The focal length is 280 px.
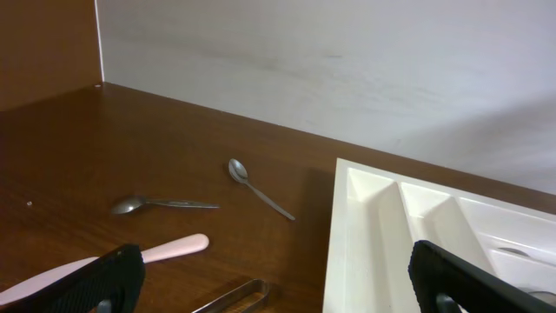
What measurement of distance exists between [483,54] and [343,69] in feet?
0.770

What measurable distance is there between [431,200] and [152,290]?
1.217 feet

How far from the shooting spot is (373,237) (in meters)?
0.366

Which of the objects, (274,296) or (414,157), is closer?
(274,296)

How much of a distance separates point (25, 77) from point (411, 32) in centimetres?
72.1

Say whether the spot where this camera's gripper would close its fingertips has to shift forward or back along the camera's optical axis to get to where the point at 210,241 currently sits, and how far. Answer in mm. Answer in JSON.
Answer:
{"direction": "forward", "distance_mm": 224}

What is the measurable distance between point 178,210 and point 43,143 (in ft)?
0.872

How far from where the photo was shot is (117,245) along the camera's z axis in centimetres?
29.3

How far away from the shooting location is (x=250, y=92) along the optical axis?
2.032 ft

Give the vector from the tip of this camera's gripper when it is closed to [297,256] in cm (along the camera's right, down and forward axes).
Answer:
(2.2, 7.9, 22.6)

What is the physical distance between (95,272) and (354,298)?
26.9 centimetres

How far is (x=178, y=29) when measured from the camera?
603 millimetres

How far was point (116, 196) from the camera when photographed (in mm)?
357

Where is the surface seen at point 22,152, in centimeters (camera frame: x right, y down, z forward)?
(-36.9, -0.7, 40.1)

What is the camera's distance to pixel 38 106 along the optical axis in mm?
532

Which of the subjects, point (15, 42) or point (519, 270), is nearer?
point (519, 270)

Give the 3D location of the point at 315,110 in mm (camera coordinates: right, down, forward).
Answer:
(78, -98, 598)

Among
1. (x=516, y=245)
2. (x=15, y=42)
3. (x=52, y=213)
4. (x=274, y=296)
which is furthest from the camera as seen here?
(x=15, y=42)

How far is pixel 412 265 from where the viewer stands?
95 millimetres

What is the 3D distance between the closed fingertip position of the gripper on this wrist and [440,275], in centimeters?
4.9

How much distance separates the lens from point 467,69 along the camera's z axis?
1.612ft

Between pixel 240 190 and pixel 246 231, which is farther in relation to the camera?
pixel 240 190

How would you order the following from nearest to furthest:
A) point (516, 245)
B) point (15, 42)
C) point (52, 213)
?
point (52, 213), point (516, 245), point (15, 42)

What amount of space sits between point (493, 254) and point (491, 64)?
319mm

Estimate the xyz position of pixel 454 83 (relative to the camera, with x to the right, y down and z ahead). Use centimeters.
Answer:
(31.8, -13.4, 50.6)

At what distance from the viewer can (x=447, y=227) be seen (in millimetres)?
375

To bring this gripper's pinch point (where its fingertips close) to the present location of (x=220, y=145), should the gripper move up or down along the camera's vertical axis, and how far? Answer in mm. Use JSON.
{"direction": "up", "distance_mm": 55}
